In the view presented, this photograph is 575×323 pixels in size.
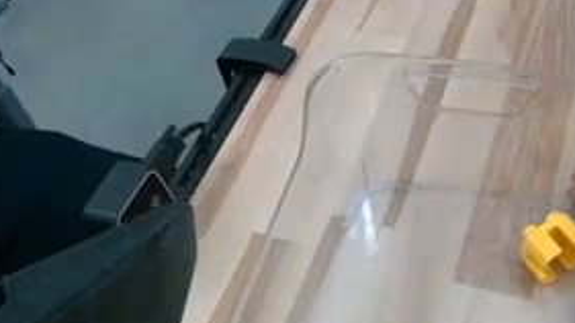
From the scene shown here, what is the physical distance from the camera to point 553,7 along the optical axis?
0.516 m

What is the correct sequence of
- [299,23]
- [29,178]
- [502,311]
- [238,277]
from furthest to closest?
[29,178]
[299,23]
[238,277]
[502,311]

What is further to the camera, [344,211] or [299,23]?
[299,23]

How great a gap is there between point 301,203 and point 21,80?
1637mm

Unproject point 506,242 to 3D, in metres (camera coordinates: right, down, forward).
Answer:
(0.135, 0.050, 0.397)

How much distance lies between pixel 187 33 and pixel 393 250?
5.118 ft

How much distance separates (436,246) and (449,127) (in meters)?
0.097

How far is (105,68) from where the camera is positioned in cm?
185.8

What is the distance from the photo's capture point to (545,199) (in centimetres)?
40.9

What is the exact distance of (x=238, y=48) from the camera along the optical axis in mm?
541

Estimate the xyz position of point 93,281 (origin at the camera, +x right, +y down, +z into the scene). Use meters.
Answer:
(-0.022, 0.014, 0.081)

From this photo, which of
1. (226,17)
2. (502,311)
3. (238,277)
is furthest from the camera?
(226,17)

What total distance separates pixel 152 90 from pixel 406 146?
1.380 m

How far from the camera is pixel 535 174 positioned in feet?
1.385

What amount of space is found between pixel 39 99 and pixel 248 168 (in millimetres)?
1497

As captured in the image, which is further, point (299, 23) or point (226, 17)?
point (226, 17)

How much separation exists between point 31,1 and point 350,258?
197.7 cm

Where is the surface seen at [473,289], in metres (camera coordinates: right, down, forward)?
(0.110, 0.075, 0.384)

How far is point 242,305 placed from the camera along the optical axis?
1.349 feet

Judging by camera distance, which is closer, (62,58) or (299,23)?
(299,23)

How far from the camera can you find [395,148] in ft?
1.510

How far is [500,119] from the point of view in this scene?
0.456 meters

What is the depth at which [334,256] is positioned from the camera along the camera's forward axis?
0.418 metres
